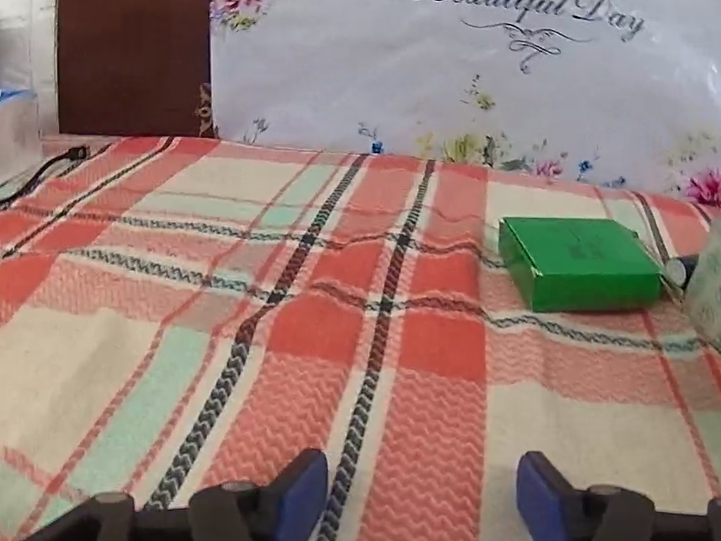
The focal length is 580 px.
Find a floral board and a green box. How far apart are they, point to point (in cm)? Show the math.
Floral board: pixel (512, 28), depth ≈ 36.7 cm
Green box: pixel (577, 274), depth ≈ 23.0 cm
Offset in the image plane ≈ 19.3 cm
Depth offset = 36.7 - 23.0 = 13.7 cm
Distance = √(offset in the image plane² + depth offset²) = √(19.3² + 13.7²) = 23.7 cm
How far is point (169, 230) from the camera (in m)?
0.269
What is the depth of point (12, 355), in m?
0.178
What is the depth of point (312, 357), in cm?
20.3
